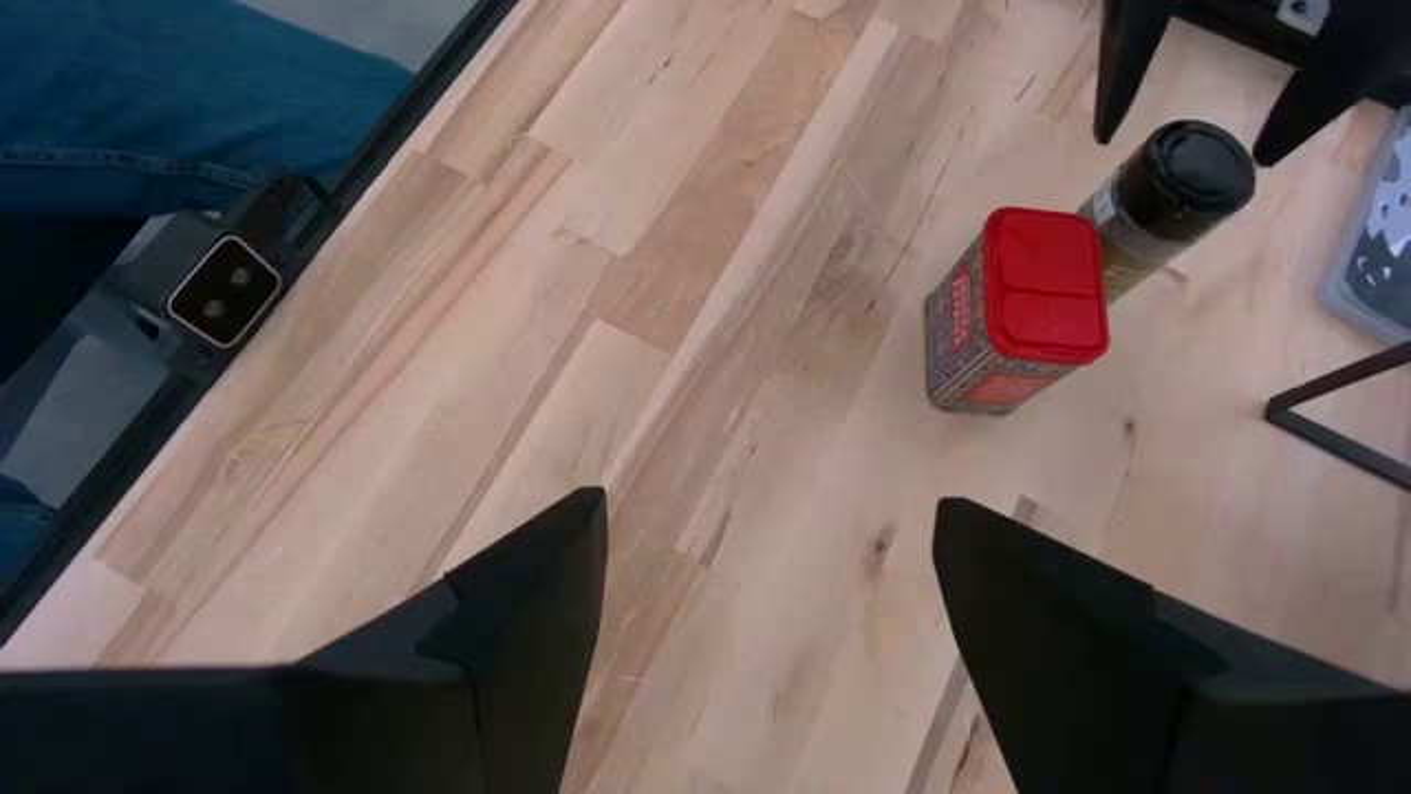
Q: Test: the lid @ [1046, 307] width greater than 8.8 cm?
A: No
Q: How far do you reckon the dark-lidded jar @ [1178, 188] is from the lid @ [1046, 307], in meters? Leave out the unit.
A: 0.067
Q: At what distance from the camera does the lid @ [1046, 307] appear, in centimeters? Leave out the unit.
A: 28.0
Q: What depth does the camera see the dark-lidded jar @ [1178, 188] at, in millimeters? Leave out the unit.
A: 274
